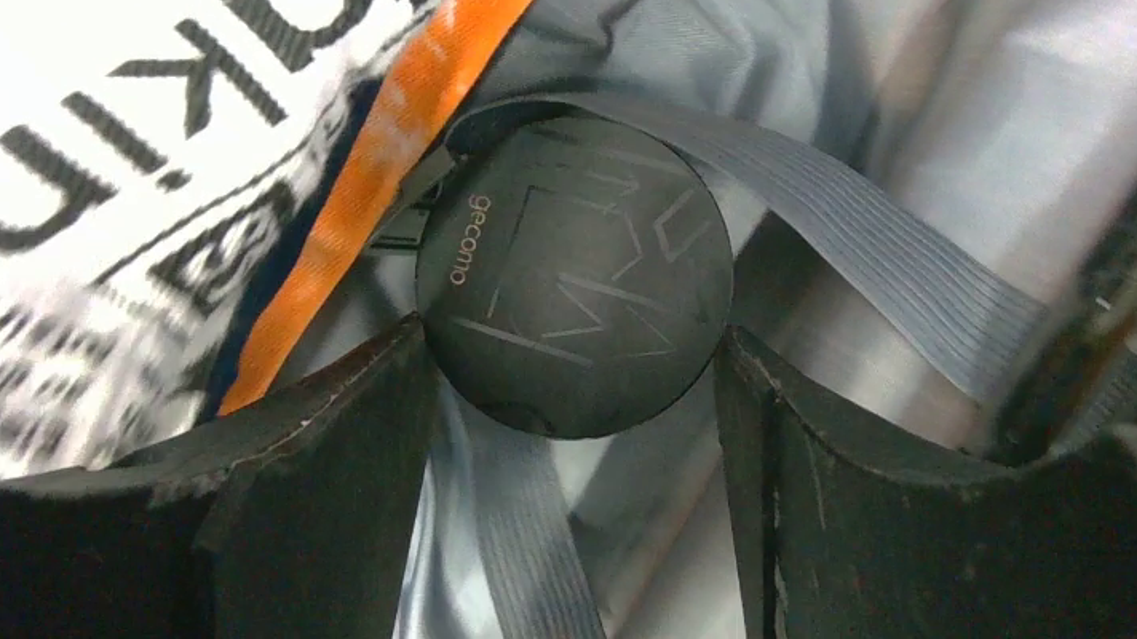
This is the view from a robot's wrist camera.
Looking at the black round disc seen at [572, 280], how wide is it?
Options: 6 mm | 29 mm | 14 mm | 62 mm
62 mm
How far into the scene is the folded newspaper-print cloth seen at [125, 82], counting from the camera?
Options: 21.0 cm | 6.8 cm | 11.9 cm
6.8 cm
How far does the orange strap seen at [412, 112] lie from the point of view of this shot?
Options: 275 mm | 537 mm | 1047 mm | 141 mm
141 mm
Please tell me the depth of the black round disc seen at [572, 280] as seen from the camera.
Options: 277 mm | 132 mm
132 mm
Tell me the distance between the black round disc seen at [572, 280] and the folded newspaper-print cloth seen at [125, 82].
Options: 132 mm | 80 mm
80 mm
